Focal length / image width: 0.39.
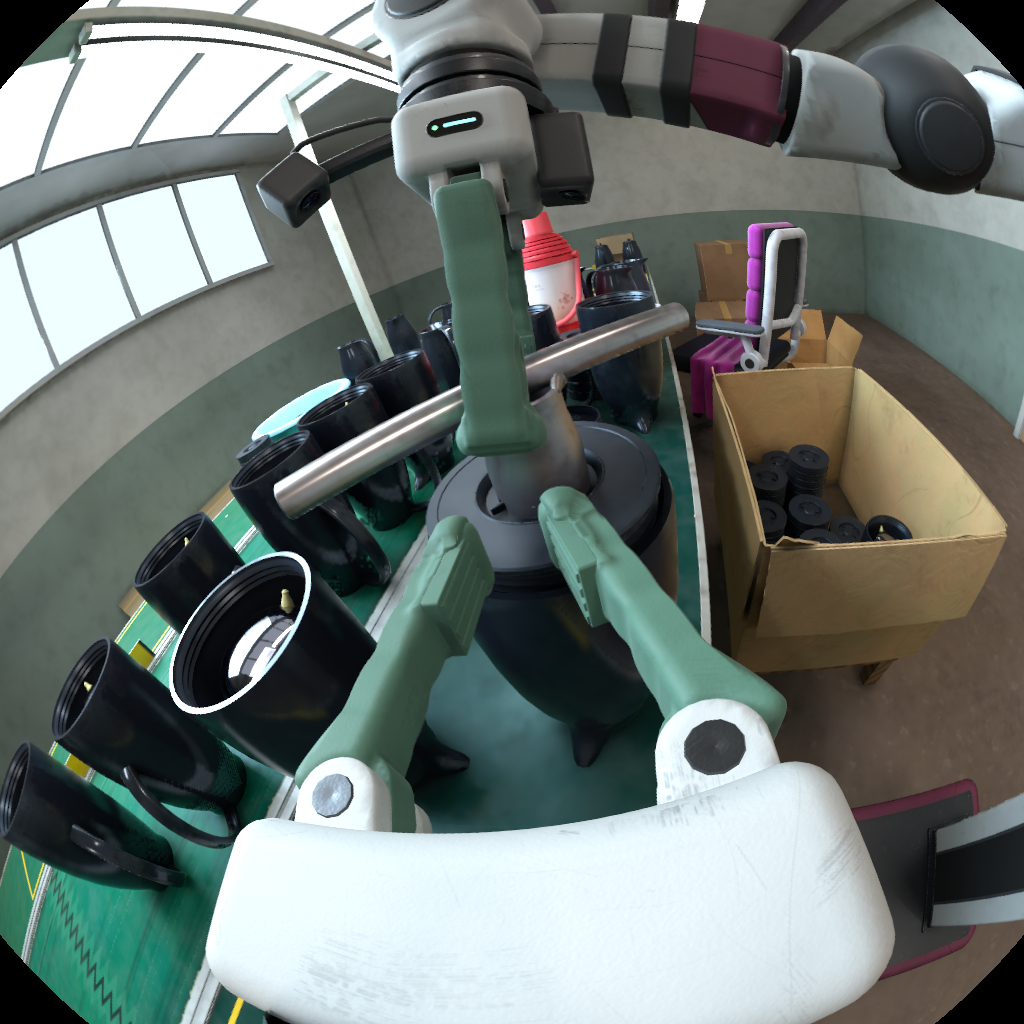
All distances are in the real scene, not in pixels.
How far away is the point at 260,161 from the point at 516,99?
4346 millimetres

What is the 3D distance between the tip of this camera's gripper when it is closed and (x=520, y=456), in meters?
0.04

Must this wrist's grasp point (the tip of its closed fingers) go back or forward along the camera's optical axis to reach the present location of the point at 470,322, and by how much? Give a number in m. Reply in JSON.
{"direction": "back", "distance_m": 0.020}

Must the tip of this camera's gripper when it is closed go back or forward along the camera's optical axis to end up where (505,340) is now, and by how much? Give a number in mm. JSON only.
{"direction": "back", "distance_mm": 19}

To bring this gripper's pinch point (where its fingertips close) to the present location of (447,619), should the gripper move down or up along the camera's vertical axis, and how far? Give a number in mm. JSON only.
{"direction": "down", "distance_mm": 19}

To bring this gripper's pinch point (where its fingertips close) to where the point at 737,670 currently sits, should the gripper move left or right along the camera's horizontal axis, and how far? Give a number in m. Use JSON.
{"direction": "right", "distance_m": 0.038}

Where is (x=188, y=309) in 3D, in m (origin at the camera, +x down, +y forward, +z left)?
(-1.469, 1.966, 2.346)

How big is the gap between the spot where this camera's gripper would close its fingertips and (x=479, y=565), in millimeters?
16

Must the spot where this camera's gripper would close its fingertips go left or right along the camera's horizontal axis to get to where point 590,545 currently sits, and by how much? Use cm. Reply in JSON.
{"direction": "right", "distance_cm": 1.9}

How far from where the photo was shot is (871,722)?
0.64 m

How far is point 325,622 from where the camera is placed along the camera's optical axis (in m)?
0.20

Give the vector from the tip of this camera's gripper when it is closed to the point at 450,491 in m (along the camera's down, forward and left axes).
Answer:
(-0.020, 0.078, 0.034)

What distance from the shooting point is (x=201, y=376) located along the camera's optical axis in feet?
7.10

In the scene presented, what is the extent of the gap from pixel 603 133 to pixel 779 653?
4.31 metres

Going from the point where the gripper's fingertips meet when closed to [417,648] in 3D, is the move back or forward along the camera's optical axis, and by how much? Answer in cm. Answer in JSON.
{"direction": "back", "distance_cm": 4.2}

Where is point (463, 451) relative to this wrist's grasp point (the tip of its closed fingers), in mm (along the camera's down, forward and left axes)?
(-30, 2, 18)

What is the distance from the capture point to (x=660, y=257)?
3.24 metres

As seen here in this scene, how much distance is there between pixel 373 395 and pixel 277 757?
489 millimetres

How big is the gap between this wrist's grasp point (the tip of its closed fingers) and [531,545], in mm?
27

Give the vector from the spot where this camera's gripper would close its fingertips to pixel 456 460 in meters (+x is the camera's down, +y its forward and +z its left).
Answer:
(-0.109, 0.628, 0.108)
